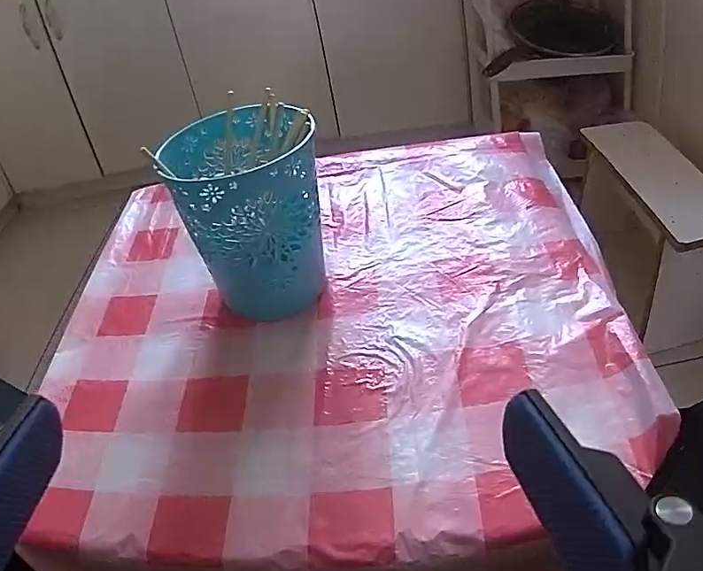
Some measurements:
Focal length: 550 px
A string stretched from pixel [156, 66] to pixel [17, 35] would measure 44 centimetres.
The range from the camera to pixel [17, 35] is 120 centimetres.
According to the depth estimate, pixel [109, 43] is 125 centimetres from the camera.
